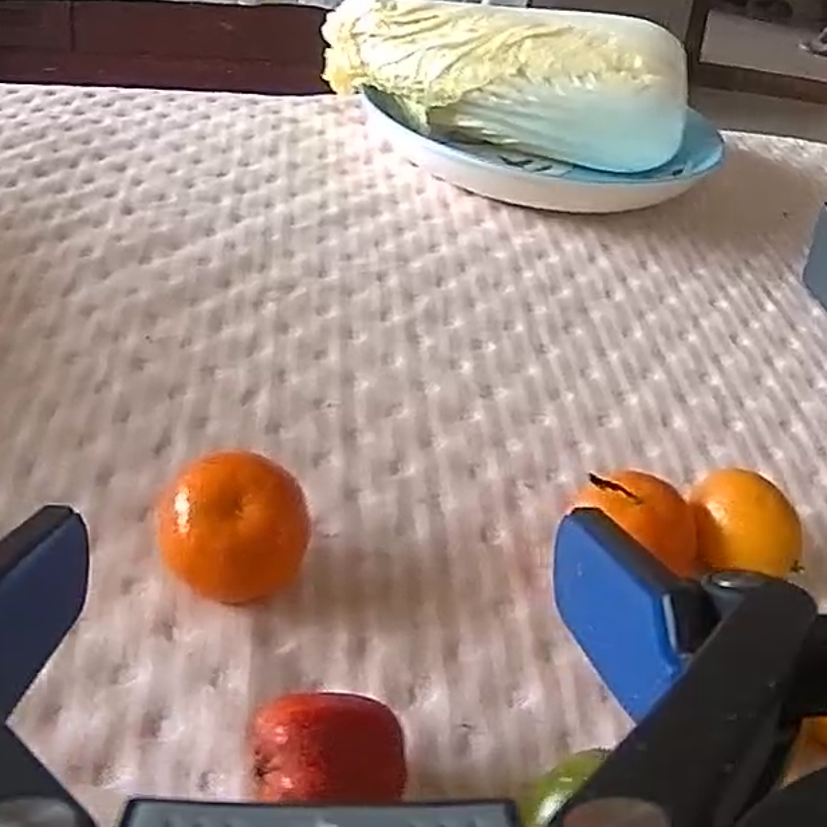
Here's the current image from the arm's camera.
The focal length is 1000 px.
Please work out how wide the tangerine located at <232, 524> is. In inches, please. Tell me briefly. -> The tangerine located at <232, 524> is roughly 1.6 inches across.
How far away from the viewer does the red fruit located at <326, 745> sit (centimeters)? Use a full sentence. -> The camera is separated from the red fruit located at <326, 745> by 19.0 centimeters.
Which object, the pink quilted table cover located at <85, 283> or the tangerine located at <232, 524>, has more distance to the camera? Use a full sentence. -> From the camera's viewpoint, the farther of the pink quilted table cover located at <85, 283> and the tangerine located at <232, 524> is the pink quilted table cover.
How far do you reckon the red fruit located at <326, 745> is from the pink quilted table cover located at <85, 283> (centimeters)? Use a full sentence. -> A string stretched from the red fruit located at <326, 745> to the pink quilted table cover located at <85, 283> would measure 24.7 centimeters.
